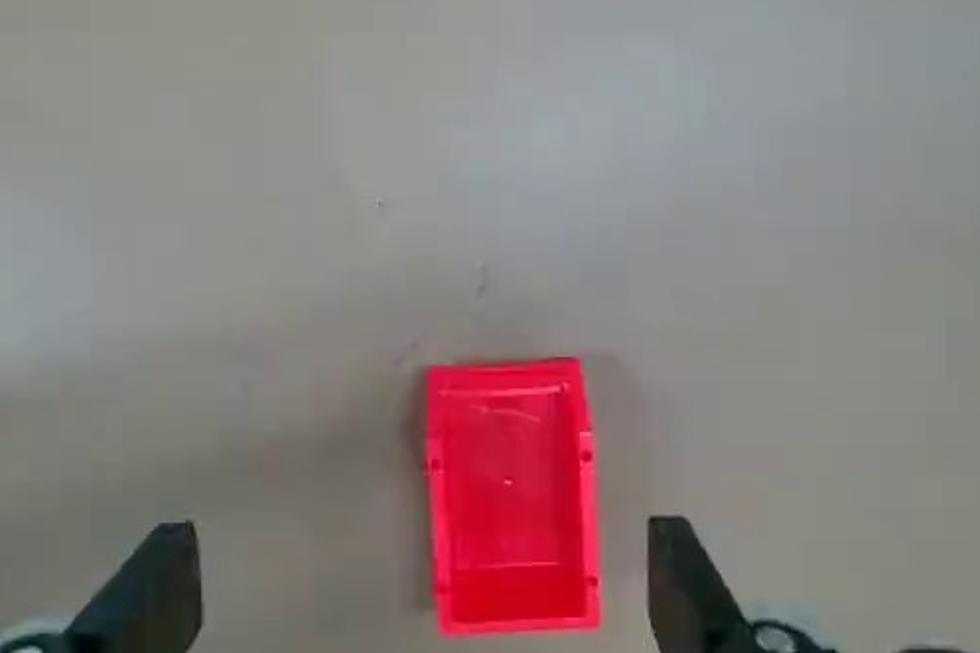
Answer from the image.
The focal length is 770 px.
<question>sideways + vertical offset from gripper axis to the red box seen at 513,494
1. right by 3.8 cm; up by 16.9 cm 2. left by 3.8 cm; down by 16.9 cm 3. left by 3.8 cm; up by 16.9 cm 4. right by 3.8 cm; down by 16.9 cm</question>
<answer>4.</answer>
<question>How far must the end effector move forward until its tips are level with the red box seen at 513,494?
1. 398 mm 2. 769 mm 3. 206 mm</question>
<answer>1.</answer>
